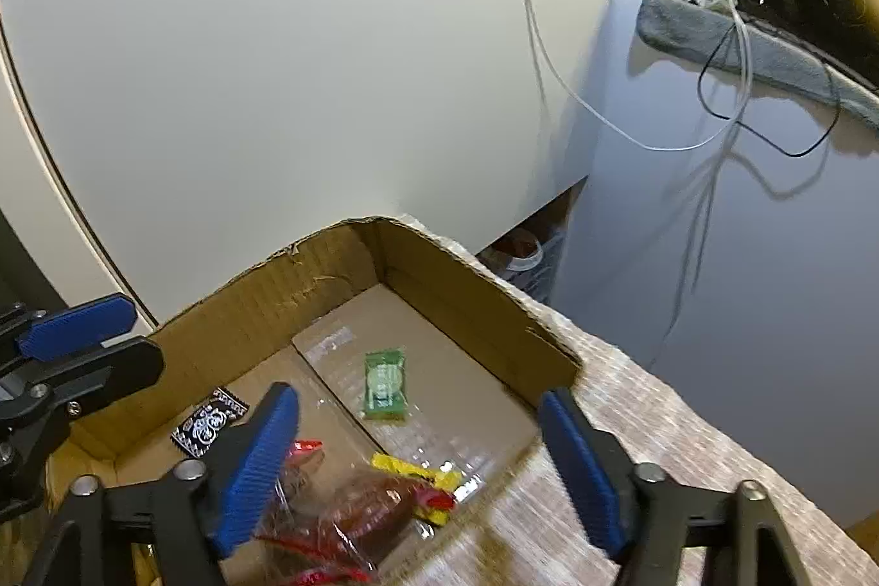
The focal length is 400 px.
Prompt: Teleop here, how wide is the thin green packet seen at [382, 367] so I can set the jaws?
Response: 22 mm

Prompt: the depth at the box seen at [451, 309]?
Response: 232 mm

